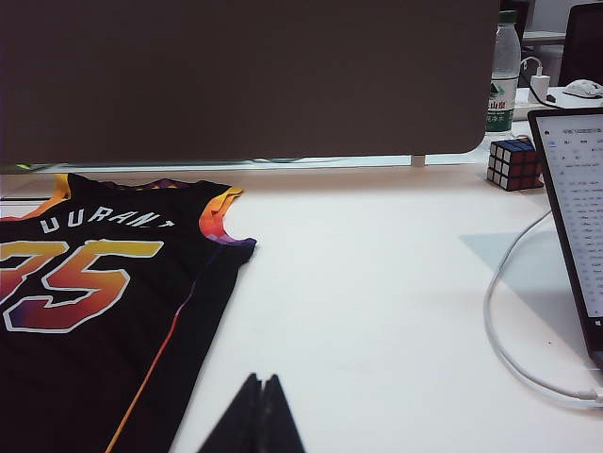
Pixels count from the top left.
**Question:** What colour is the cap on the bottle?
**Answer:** Dark green

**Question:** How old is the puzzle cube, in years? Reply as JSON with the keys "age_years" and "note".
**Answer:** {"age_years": null, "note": "The age of the cube can't be told from a photo."}

**Question:** Looking at this photo, is the laptop seen at x=575, y=217 or pixel x=314, y=185 farther from where the picture was taken?
**Answer:** pixel x=314, y=185

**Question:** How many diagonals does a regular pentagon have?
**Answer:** A regular pentagon has five diagonals.

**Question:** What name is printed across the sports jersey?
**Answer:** DURANT

